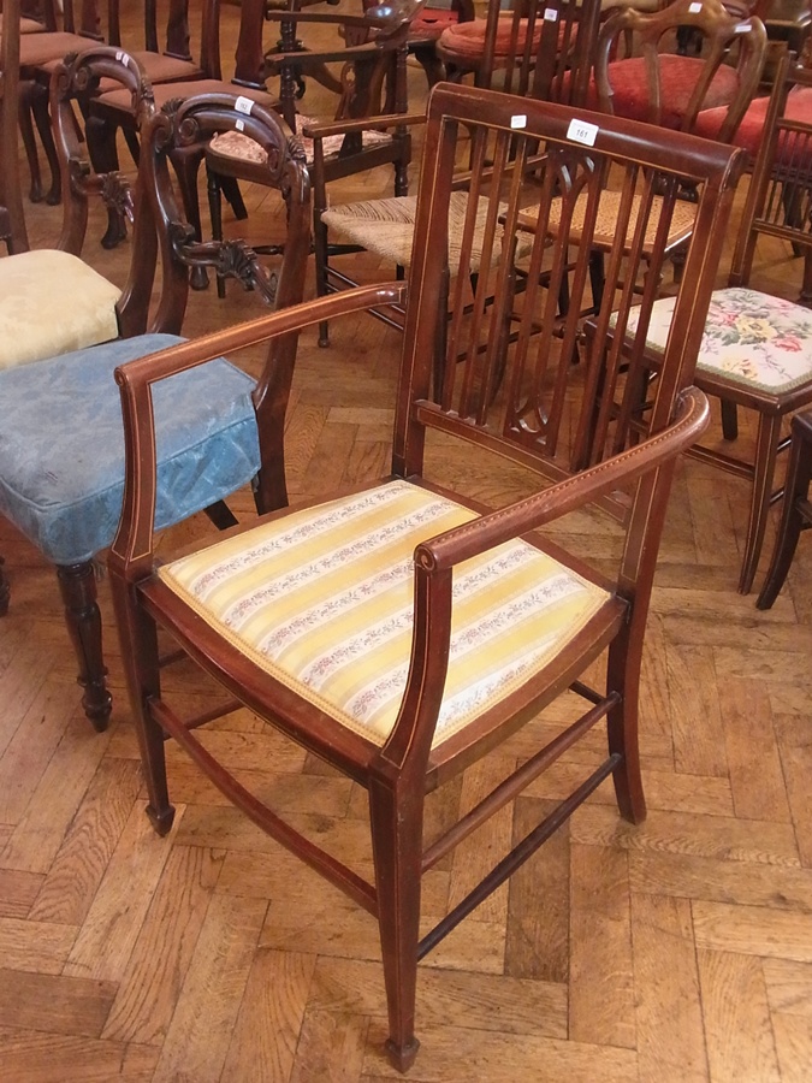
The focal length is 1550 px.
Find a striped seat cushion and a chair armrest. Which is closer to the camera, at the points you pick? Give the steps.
Striped seat cushion: pixel (365, 604), depth ≈ 171.3 cm
Chair armrest: pixel (567, 491), depth ≈ 151.5 cm
Comparison: 151.5 < 171.3
Answer: chair armrest
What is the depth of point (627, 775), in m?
1.989
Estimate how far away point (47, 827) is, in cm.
207.2
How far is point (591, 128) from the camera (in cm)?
168.9
